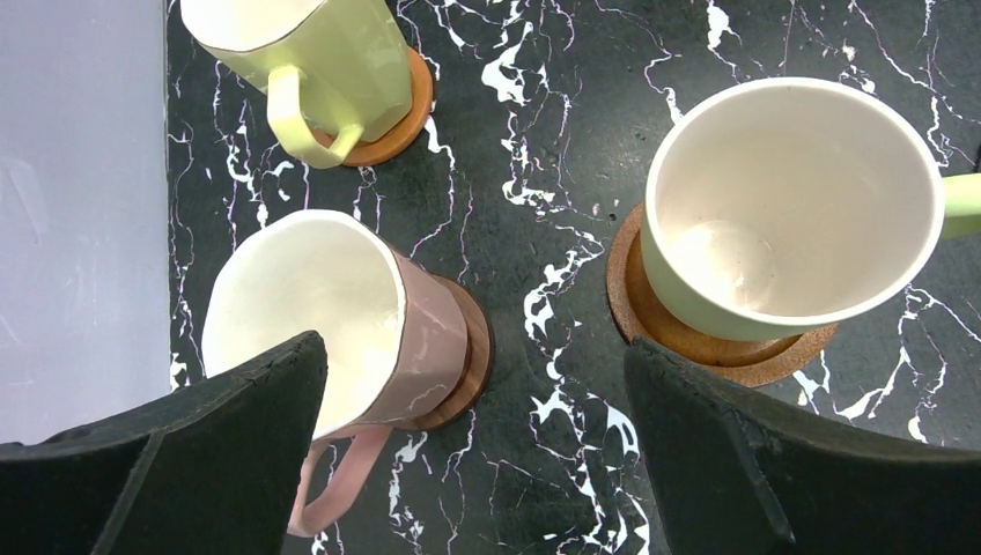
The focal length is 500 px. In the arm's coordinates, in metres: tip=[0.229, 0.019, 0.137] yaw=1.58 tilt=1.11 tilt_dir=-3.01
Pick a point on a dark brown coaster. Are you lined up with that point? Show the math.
Dark brown coaster: pixel (369, 153)
Where the gripper would land if lowered straight down: (533, 365)
Gap right in the picture ≈ -0.101 m
Gap up in the picture ≈ 0.134 m
Picture right, in the arm's axes = (cos(yaw), sin(yaw)) = (cos(1.58), sin(1.58)) = (-0.009, 1.000)
Picture up, in the arm's axes = (-sin(yaw), cos(yaw)) = (-1.000, -0.009)
Move = gap right · picture right + gap up · picture up = -0.101 · (-0.009, 1.000) + 0.134 · (-1.000, -0.009) = (-0.133, -0.102) m
Goal = tip + move = (0.229, 0.019) + (-0.133, -0.102) = (0.096, -0.083) m
Distance to move = √((-0.133)² + (-0.102)²) = 0.168 m
Lined up (within 0.02 m)? 0.168 ≥ 0.02, so no
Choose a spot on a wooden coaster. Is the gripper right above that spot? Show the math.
Wooden coaster: pixel (751, 363)
Where the gripper would land if lowered straight down: (533, 365)
Gap right in the picture ≈ 0.105 m
Gap up in the picture ≈ -0.001 m
Picture right, in the arm's axes = (cos(yaw), sin(yaw)) = (cos(1.58), sin(1.58)) = (-0.009, 1.000)
Picture up, in the arm's axes = (-sin(yaw), cos(yaw)) = (-1.000, -0.009)
Move = gap right · picture right + gap up · picture up = 0.105 · (-0.009, 1.000) + (-0.001) · (-1.000, -0.009) = (0.000, 0.105) m
Goal = tip + move = (0.229, 0.019) + (0.000, 0.105) = (0.229, 0.124) m
Distance to move = √(0.000² + 0.105²) = 0.105 m
Lined up (within 0.02 m)? 0.105 ≥ 0.02, so no
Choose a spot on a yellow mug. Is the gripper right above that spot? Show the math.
Yellow mug: pixel (318, 51)
Where the gripper would land if lowered straight down: (533, 365)
Gap right in the picture ≈ -0.081 m
Gap up in the picture ≈ 0.136 m
Picture right, in the arm's axes = (cos(yaw), sin(yaw)) = (cos(1.58), sin(1.58)) = (-0.009, 1.000)
Picture up, in the arm's axes = (-sin(yaw), cos(yaw)) = (-1.000, -0.009)
Move = gap right · picture right + gap up · picture up = -0.081 · (-0.009, 1.000) + 0.136 · (-1.000, -0.009) = (-0.135, -0.082) m
Goal = tip + move = (0.229, 0.019) + (-0.135, -0.082) = (0.094, -0.063) m
Distance to move = √((-0.135)² + (-0.082)²) = 0.158 m
Lined up (within 0.02 m)? 0.158 ≥ 0.02, so no
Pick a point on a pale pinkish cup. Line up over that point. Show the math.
Pale pinkish cup: pixel (315, 276)
Where the gripper would land if lowered straight down: (533, 365)
Gap right in the picture ≈ -0.077 m
Gap up in the picture ≈ 0.032 m
Picture right, in the arm's axes = (cos(yaw), sin(yaw)) = (cos(1.58), sin(1.58)) = (-0.009, 1.000)
Picture up, in the arm's axes = (-sin(yaw), cos(yaw)) = (-1.000, -0.009)
Move = gap right · picture right + gap up · picture up = -0.077 · (-0.009, 1.000) + 0.032 · (-1.000, -0.009) = (-0.031, -0.077) m
Goal = tip + move = (0.229, 0.019) + (-0.031, -0.077) = (0.198, -0.058) m
Distance to move = √((-0.031)² + (-0.077)²) = 0.083 m
Lined up already (within 0.02 m)? 0.083 ≥ 0.02, so no
